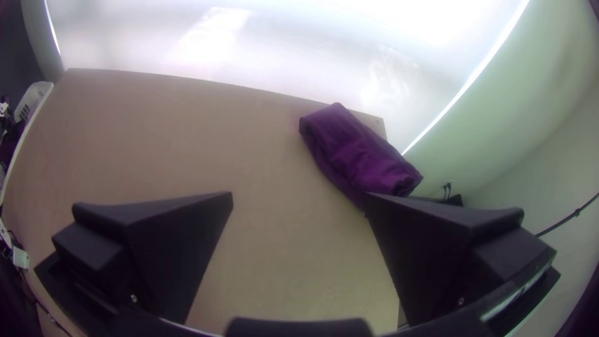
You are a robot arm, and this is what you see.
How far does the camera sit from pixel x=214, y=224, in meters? 0.084 meters.
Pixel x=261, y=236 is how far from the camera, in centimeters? That's 34.4 centimeters.
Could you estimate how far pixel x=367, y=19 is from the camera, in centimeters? Roughly 46.4 centimeters from the viewpoint.
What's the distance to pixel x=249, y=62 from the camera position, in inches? Estimated at 23.7 inches.
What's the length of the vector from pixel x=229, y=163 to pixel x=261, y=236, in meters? They're about 0.156 meters apart.
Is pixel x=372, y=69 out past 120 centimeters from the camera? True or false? false
